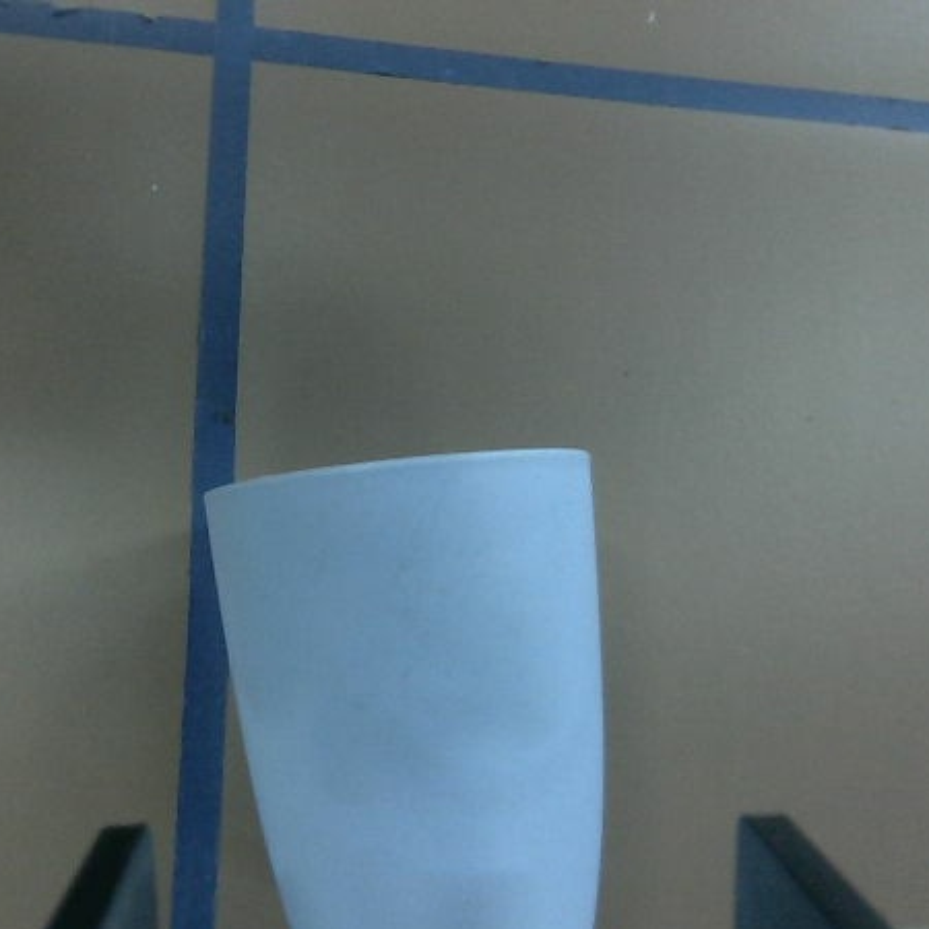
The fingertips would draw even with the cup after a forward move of 11 mm.
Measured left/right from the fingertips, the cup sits 3 mm to the left.
